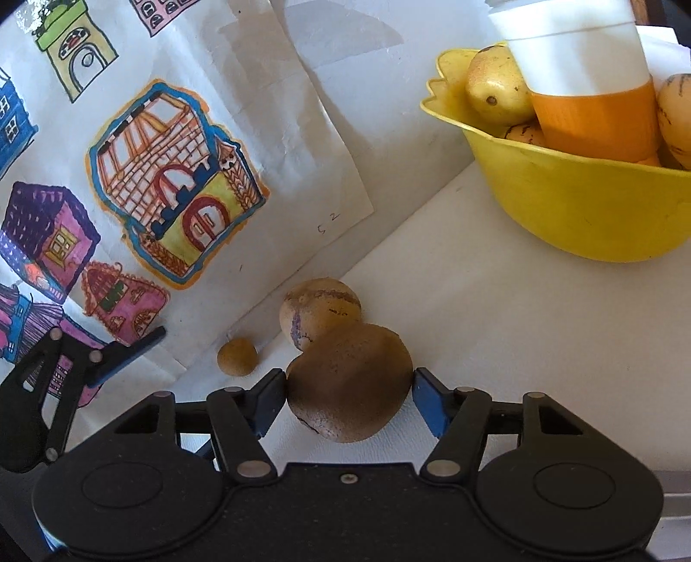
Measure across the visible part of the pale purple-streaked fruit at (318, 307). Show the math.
Real size ≈ 4.8 cm
Opposite edges: (281, 328), (351, 290)
Size in the image = √((351 − 281)² + (328 − 290)²) = 80 px
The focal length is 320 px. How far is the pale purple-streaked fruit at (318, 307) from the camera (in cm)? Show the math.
Distance from the camera = focal length × real size / size in the image = 320 × 4.8 / 80 = 19.2 cm
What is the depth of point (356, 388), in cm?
12.5
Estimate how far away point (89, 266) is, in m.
0.13
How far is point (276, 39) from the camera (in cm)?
13.1
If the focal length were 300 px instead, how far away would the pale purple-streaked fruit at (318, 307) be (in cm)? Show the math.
Distance from the camera = focal length × real size / size in the image = 300 × 4.8 / 80 = 18.0 cm
